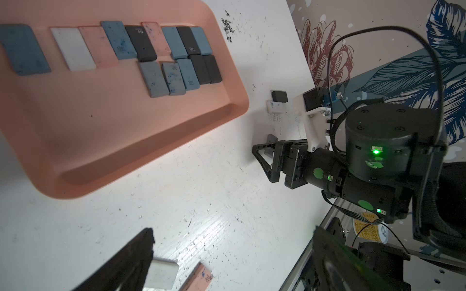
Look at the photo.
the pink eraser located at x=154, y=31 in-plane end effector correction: left 115 mm, up 115 mm
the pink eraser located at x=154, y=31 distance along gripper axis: 223 mm
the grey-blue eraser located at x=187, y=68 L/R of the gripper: left
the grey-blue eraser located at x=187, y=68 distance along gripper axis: 221 mm
